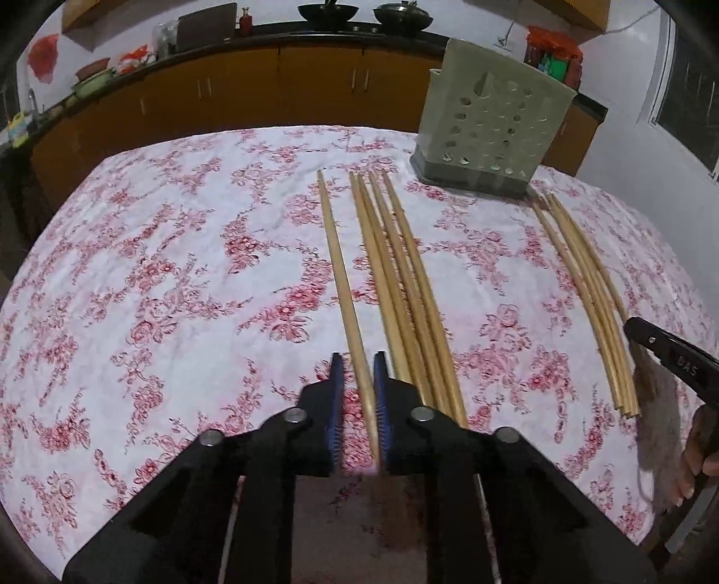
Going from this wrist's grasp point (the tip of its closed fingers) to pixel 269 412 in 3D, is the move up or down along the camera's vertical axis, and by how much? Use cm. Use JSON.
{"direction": "down", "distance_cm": 2.0}

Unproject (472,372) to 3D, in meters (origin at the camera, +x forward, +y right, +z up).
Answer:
(0.136, 0.061, -0.043)

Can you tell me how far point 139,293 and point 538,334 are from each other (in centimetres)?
26.4

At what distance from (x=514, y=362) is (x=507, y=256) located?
92mm

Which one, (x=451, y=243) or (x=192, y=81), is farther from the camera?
(x=192, y=81)

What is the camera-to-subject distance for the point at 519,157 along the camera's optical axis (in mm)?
218

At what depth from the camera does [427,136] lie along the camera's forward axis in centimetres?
22.2

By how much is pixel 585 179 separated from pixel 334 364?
2.114 metres

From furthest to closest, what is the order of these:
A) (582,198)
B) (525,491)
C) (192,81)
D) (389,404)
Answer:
1. (192,81)
2. (582,198)
3. (389,404)
4. (525,491)

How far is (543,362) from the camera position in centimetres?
14.1

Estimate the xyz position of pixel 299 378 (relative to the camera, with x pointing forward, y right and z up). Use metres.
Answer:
(0.125, -0.028, -0.041)

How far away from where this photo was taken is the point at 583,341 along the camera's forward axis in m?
0.153

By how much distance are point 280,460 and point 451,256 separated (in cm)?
16.7

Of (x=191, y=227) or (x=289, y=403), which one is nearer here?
(x=289, y=403)

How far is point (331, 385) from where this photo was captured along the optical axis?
0.322 feet

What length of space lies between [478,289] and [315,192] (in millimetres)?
147

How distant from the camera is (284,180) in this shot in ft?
0.740

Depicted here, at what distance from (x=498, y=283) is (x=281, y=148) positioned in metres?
0.251

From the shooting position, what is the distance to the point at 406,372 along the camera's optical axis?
5.13 inches

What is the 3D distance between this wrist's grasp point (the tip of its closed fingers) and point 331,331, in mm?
24

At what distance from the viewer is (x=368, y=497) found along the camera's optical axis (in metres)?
0.094

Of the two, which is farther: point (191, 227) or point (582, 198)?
point (582, 198)

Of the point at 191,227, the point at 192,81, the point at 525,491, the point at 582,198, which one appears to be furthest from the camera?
the point at 192,81

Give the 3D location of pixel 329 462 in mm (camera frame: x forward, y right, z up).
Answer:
(65, -8, -46)

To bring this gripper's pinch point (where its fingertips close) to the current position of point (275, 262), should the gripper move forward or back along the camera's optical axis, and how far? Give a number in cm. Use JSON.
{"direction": "forward", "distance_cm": 3.7}

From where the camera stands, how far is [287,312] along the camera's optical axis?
0.147m

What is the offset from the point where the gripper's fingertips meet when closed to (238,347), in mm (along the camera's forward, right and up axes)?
(0, -61, 6)
